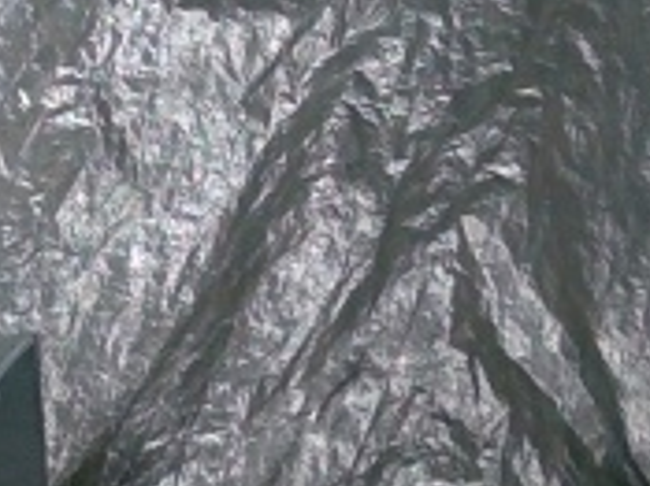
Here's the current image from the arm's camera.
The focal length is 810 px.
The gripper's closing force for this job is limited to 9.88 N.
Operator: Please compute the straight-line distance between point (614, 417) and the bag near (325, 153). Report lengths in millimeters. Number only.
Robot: 59
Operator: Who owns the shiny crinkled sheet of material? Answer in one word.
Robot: Unknown
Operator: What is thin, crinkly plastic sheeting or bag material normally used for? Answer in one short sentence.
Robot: It is normally used to hold, wrap or cover things.
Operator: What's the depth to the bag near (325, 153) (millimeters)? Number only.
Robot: 133
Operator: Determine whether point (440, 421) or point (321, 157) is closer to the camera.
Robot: point (440, 421)
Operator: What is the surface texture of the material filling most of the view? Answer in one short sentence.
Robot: It is shiny and covered in wrinkles and creases.
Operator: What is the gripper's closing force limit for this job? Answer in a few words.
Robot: 9.88 N
